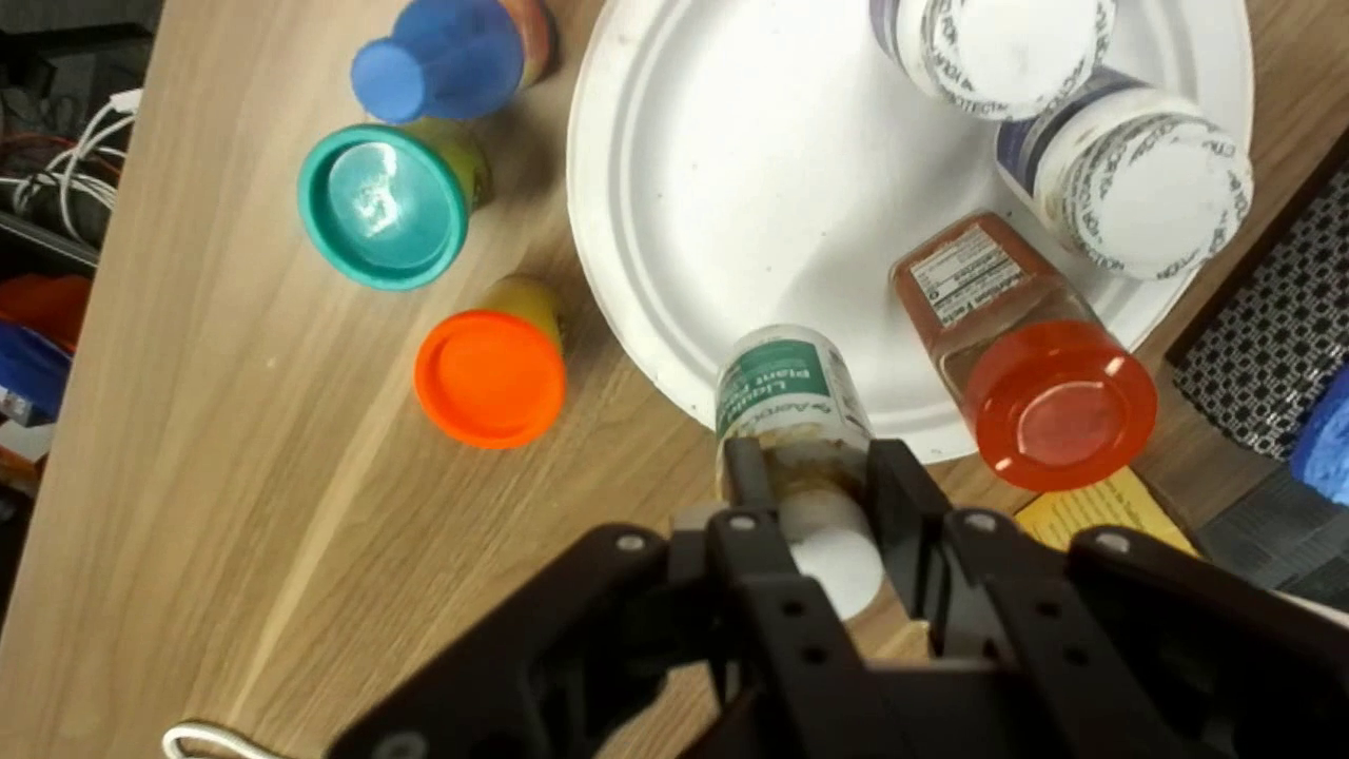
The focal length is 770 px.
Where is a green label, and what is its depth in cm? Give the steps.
Position in the image: (775, 370)
Endpoints: (718, 399), (820, 362)
Size in pixels = √((820 - 718)² + (399 - 362)²) = 109 px
Actual size ≈ 3.0 cm
Distance = focal length × actual size / size in pixels = 770 × 3.0 / 109 = 21.2 cm
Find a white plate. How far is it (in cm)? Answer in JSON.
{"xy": [770, 167], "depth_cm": 27.5}
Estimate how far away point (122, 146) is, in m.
1.38
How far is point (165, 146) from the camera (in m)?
0.29
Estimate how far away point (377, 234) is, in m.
0.25
